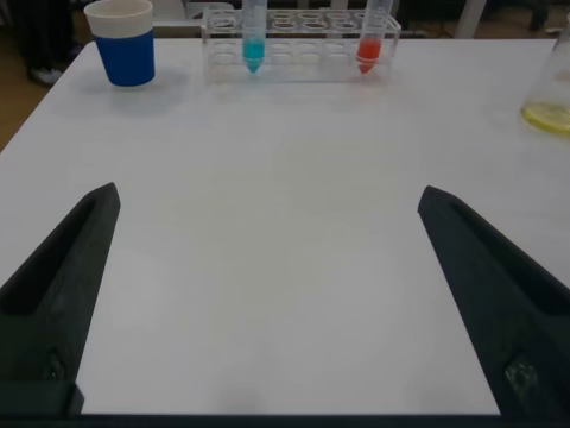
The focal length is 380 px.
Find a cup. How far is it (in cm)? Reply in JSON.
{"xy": [120, 18], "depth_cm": 41.2}
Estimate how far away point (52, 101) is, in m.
0.46
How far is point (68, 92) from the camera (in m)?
0.48
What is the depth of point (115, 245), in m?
0.30
